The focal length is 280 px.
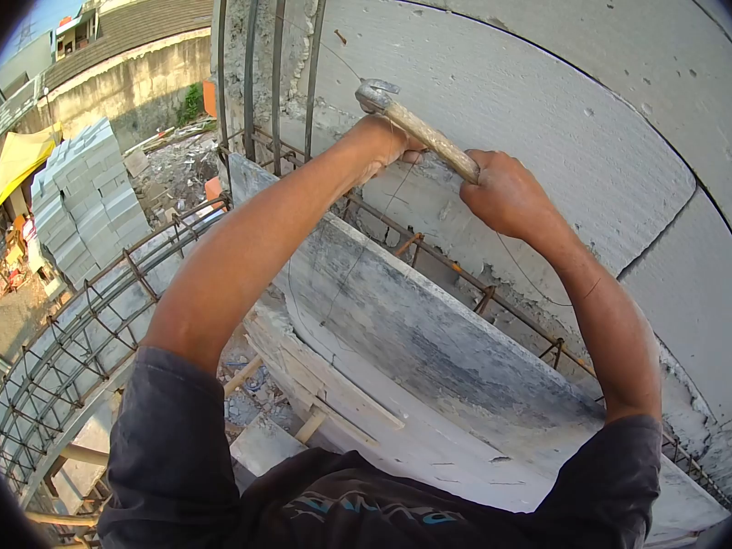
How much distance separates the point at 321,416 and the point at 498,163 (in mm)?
1373

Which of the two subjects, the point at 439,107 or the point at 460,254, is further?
the point at 460,254

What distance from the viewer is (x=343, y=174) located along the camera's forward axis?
0.26m

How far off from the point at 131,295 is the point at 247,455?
0.97 m

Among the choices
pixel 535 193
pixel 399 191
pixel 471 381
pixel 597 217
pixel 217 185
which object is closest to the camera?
pixel 535 193

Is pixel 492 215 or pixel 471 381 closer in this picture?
pixel 492 215

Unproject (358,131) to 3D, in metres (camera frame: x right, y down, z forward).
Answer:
(-0.009, -0.151, 0.270)

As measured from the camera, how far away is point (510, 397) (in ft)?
0.97

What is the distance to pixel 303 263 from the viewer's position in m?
0.41

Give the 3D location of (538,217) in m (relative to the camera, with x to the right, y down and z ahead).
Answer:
(0.154, -0.050, 0.214)

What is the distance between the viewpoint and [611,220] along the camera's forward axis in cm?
23.5

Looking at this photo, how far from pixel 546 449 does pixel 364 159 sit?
48.2 cm

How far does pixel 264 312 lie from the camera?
2.278 feet

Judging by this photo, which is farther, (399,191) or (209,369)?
(399,191)

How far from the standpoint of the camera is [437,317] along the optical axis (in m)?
0.30

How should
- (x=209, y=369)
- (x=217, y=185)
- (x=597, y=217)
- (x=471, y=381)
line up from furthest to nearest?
(x=217, y=185)
(x=471, y=381)
(x=597, y=217)
(x=209, y=369)

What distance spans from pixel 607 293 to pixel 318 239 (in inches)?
13.08

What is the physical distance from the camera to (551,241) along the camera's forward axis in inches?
8.25

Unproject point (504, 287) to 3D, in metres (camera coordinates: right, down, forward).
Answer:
(0.221, 0.021, 0.411)

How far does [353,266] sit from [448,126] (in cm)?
21.6

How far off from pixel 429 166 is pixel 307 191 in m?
0.20

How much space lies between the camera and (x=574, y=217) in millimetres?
270

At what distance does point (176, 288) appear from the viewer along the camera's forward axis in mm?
172
